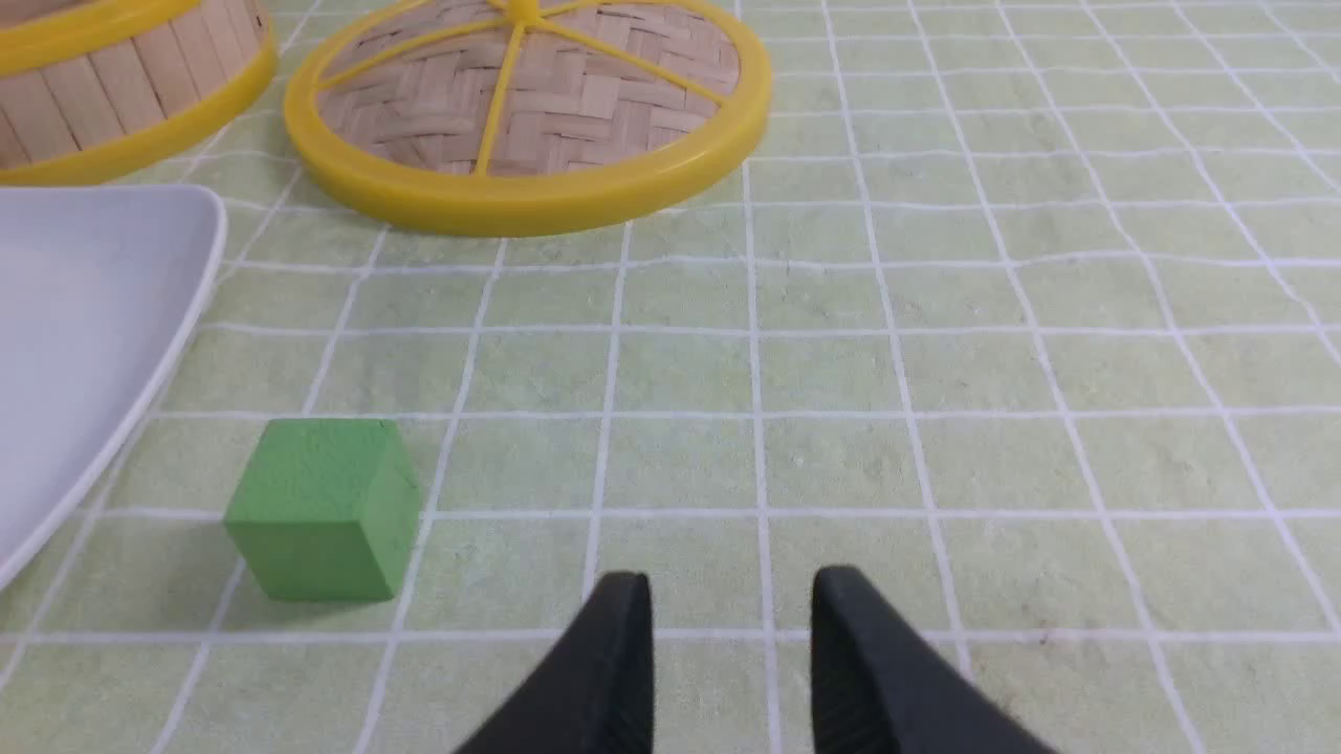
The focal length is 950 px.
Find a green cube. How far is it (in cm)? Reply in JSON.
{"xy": [315, 508], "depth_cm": 22.2}
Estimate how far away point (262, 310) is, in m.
0.330
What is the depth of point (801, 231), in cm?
35.6
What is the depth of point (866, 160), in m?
0.392
